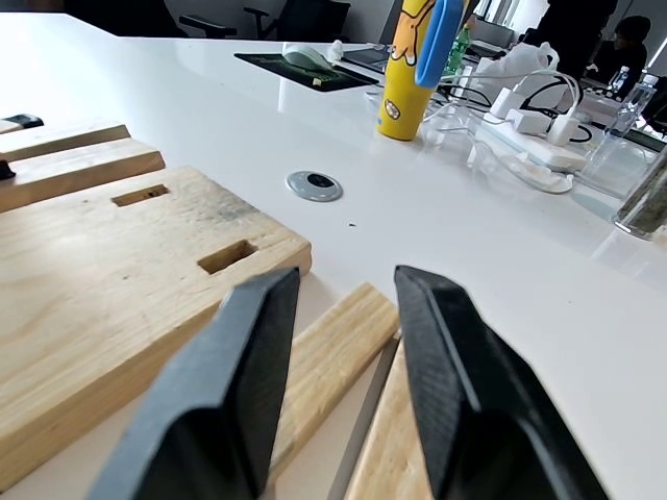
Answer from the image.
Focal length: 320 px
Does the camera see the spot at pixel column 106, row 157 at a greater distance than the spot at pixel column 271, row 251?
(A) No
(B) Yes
(B)
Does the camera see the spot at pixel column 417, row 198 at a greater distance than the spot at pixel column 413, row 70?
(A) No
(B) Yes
(A)
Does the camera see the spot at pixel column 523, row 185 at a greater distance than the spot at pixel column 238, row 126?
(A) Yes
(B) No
(A)
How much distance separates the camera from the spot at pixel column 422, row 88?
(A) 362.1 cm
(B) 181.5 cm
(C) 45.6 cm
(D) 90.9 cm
(C)
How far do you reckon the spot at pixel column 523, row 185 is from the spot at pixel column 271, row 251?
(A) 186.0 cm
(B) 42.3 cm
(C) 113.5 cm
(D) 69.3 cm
(B)
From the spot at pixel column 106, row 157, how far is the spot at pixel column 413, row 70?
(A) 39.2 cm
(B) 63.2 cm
(A)
